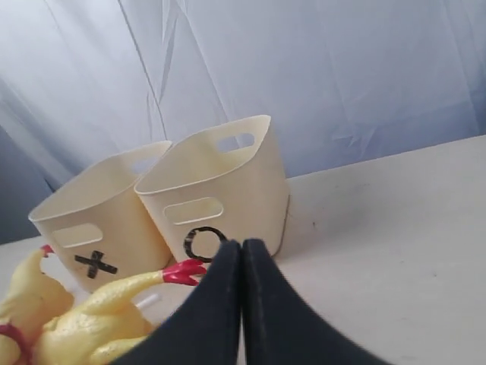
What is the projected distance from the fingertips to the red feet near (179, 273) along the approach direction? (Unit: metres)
0.216
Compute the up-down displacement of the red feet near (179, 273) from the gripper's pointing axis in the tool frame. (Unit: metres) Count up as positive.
-0.161
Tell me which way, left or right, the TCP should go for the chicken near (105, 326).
left
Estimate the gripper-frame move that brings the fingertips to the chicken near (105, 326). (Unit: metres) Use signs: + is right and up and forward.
[-0.137, -0.216, 0.204]
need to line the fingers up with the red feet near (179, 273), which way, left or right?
left
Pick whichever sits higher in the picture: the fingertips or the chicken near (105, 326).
the fingertips
